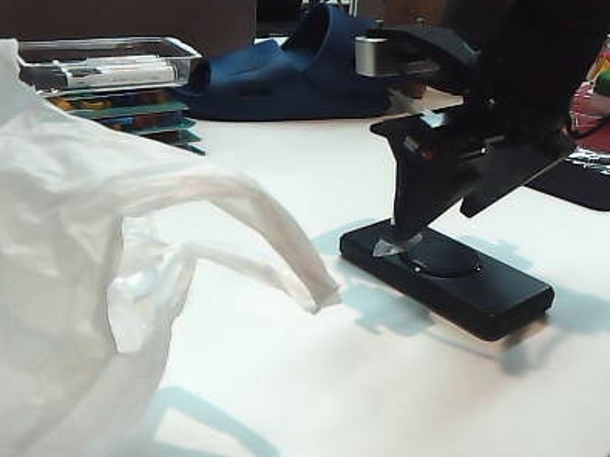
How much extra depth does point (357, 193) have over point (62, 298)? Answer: 38.9 centimeters behind.
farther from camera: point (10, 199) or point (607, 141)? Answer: Point (607, 141) is deeper.
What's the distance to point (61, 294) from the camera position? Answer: It's about 23.7 centimeters away.
